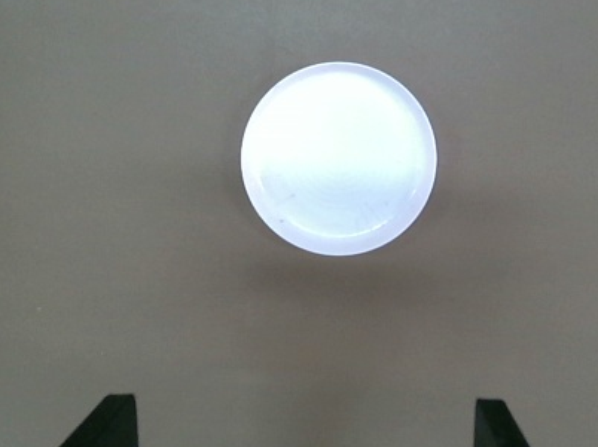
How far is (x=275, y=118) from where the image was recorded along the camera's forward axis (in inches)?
21.54

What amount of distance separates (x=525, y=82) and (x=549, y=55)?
33 mm

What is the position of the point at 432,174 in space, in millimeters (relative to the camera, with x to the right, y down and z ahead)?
(128, -47, 545)

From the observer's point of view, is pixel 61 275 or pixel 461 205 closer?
pixel 461 205

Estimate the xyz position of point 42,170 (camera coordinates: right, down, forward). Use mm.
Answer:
(-249, -53, 581)

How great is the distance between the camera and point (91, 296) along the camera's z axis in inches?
24.06

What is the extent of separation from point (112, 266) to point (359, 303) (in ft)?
0.83

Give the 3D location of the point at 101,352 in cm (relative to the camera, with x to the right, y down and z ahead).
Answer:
(-20.5, 13.5, 62.7)

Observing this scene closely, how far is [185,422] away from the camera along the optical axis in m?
0.64

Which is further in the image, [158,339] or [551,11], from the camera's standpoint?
[158,339]

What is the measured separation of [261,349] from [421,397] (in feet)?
0.59

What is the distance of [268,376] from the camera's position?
62.1 cm

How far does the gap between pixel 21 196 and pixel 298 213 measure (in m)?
0.27

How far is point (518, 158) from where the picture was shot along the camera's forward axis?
21.51 inches

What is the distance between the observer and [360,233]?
0.57 metres

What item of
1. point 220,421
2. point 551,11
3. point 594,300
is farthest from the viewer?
point 220,421

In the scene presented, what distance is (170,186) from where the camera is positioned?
57.7 cm

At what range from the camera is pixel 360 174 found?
1.829 feet

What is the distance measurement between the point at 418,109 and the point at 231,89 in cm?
17.8

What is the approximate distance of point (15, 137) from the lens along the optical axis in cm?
57.4

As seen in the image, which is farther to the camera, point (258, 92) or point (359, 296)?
point (359, 296)

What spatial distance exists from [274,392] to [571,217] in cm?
36.0

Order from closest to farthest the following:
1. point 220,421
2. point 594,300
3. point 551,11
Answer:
point 551,11 < point 594,300 < point 220,421
